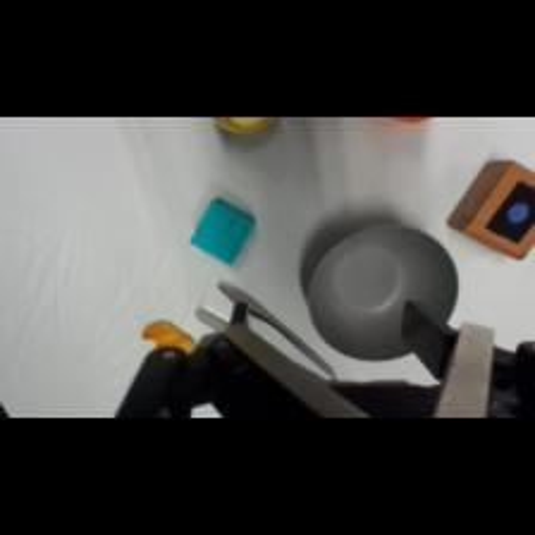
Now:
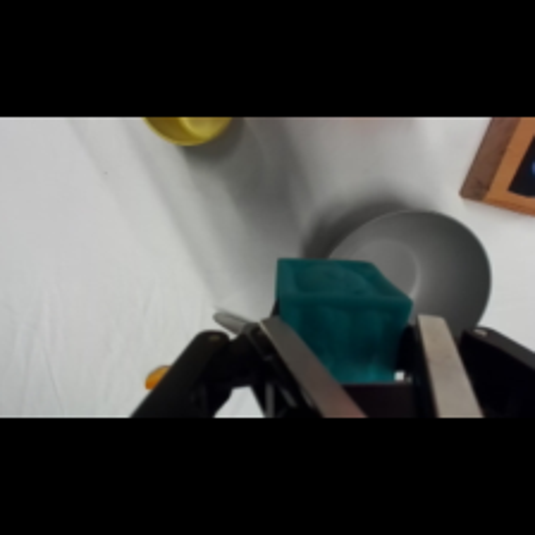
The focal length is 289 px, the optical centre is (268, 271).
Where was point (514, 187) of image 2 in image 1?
[491, 226]
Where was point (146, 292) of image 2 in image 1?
[162, 252]
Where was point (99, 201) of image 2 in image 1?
[137, 162]
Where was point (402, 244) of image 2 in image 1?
[391, 255]
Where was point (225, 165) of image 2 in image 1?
[257, 155]
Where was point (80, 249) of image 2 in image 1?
[110, 201]
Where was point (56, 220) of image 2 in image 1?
[94, 171]
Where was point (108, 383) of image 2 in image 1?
[108, 327]
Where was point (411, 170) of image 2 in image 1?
[412, 194]
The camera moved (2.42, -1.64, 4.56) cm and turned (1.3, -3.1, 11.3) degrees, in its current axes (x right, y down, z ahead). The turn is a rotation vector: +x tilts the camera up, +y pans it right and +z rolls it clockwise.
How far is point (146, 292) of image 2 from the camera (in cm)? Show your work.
Match in image 1: (162, 252)
Lens distortion: small
Corrected for the turn = (162, 252) rotated by (-1.3, 3.1, -11.3) degrees = (178, 278)
Parallax in x = 178 - 146 = 32 px
Pixels from centre = 178 - 268 = -90 px
Depth = (focal length × move right - pixels from centre × move ahead) / parallax = (289 × 2.42 - (-90) × 4.56) / 32 = (699.38 - (-410.4)) / 32 = 1109.78 / 32 = 34.7 cm
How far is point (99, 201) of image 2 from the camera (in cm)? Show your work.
Match in image 1: (137, 162)
Lens distortion: small
Corrected for the turn = (137, 162) rotated by (-1.3, 3.1, -11.3) degrees = (139, 197)
Parallax in x = 139 - 99 = 40 px
Pixels from centre = 139 - 268 = -129 px
Depth = (focal length × move right - pixels from centre × move ahead) / parallax = (289 × 2.42 - (-129) × 4.56) / 40 = (699.38 - (-588.24)) / 40 = 1287.62 / 40 = 32.2 cm
